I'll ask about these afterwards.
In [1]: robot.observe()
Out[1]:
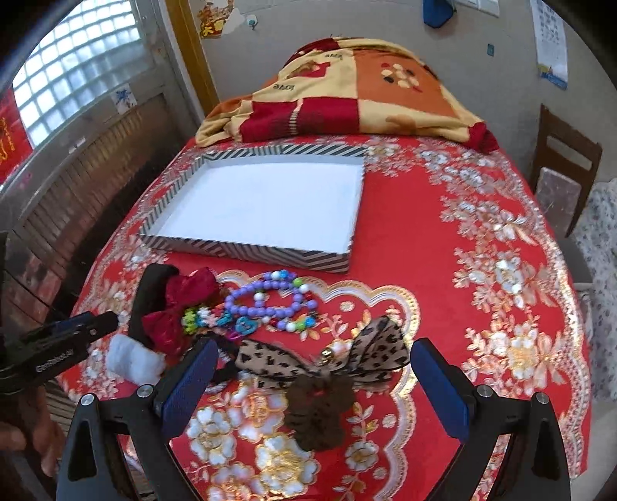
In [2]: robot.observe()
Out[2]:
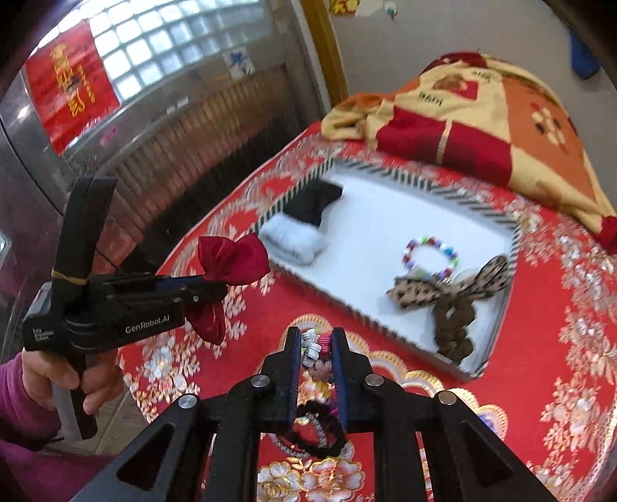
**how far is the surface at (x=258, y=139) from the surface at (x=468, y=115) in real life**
around 53.9 cm

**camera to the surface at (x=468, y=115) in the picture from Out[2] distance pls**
around 32.1 cm

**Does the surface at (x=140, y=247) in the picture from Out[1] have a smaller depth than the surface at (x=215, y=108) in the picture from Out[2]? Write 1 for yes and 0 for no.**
1

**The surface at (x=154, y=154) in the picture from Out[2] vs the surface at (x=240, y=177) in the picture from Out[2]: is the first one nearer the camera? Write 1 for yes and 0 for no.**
1

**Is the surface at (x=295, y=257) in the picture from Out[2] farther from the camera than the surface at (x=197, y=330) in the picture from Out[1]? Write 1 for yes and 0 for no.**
1

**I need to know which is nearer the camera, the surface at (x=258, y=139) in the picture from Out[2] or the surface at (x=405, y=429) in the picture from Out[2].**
the surface at (x=405, y=429) in the picture from Out[2]

